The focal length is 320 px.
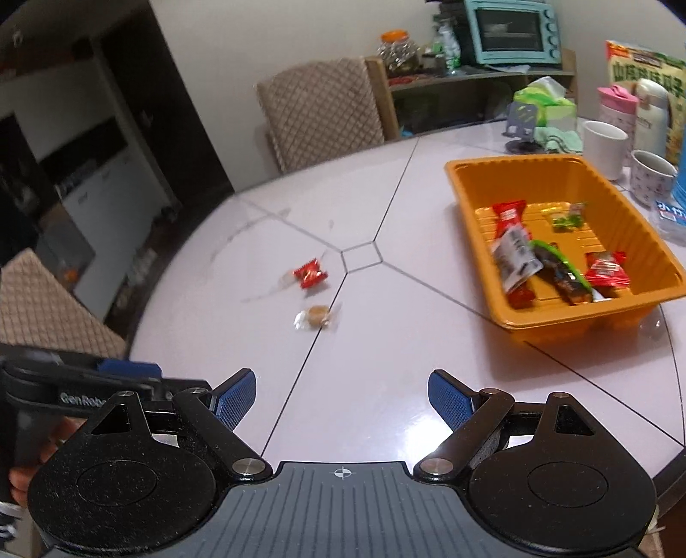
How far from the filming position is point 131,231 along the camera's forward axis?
2.236m

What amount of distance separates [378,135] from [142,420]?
129.3 centimetres

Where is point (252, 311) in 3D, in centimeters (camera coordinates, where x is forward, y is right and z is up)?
(38.7, -11.3, -1.9)

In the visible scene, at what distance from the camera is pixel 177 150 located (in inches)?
100.29

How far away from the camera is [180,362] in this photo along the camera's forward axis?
36.0cm

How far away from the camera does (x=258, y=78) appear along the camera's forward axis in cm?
113.8

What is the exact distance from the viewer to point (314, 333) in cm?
33.6

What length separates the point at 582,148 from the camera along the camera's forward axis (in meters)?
0.428

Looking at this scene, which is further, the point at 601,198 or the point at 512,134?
the point at 512,134

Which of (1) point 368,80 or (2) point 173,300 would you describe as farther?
(1) point 368,80

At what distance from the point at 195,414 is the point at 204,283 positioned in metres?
0.429

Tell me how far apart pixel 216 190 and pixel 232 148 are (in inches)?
65.14

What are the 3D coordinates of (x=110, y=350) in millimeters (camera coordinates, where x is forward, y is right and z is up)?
(840, -764, -178)

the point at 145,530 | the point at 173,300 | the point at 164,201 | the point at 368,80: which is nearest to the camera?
the point at 145,530

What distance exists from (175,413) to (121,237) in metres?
2.709

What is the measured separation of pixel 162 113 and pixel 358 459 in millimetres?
3229

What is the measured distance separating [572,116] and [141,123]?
332.4 centimetres

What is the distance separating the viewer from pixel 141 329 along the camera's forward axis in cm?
43.6

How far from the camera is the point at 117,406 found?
71 millimetres

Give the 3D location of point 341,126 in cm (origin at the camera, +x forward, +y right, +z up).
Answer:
(112.7, -0.8, 65.9)

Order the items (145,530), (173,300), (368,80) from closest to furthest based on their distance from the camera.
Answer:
1. (145,530)
2. (173,300)
3. (368,80)

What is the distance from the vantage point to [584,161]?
0.319 m
